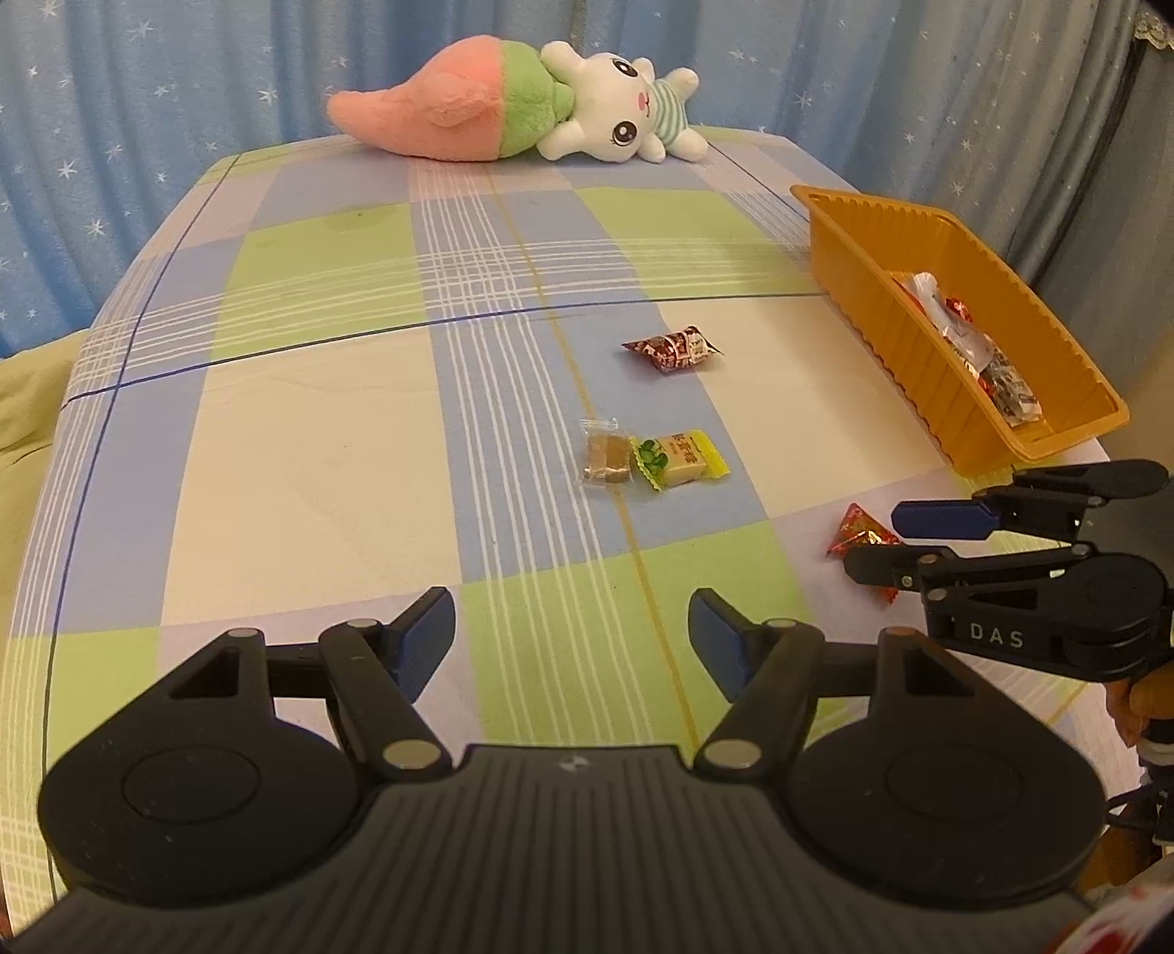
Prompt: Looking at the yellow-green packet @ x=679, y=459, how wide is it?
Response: around 2.5 centimeters

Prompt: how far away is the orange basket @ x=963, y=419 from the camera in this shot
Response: around 26.2 centimeters

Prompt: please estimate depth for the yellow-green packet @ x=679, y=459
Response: around 25.9 centimeters

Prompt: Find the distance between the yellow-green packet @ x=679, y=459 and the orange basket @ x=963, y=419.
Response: around 18.0 centimeters

